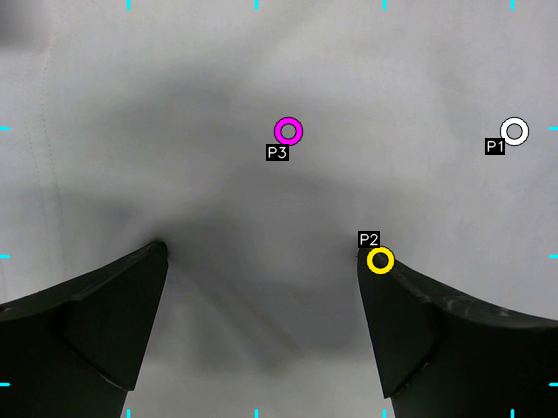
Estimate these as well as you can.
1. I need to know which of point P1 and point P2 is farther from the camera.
Point P1.
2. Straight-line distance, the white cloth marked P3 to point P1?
3.7 inches.
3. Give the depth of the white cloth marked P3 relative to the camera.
5.5 inches.
